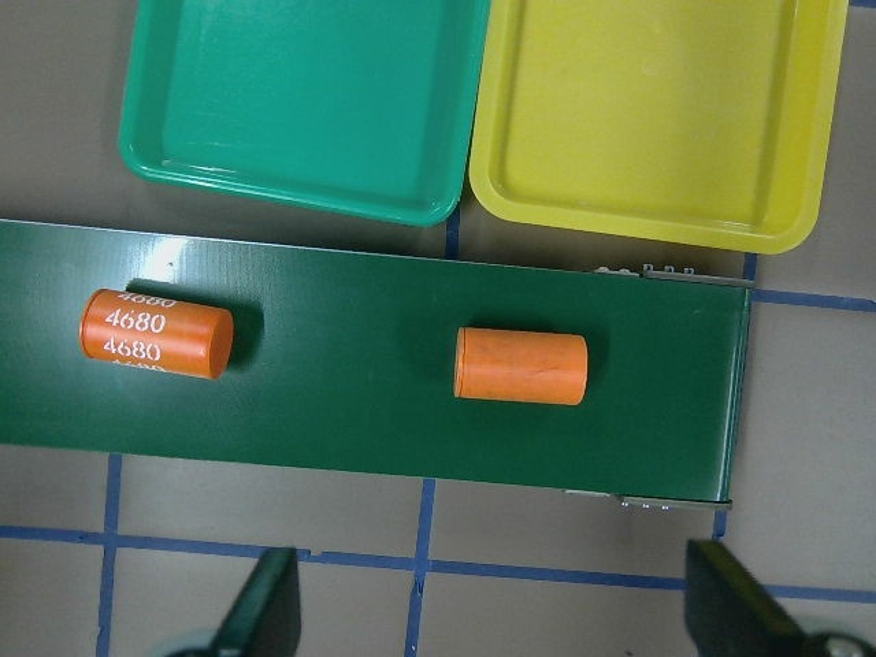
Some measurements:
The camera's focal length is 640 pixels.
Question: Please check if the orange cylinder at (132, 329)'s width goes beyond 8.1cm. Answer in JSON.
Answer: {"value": false}

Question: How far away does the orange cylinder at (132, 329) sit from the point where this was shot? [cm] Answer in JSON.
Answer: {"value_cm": 40.0}

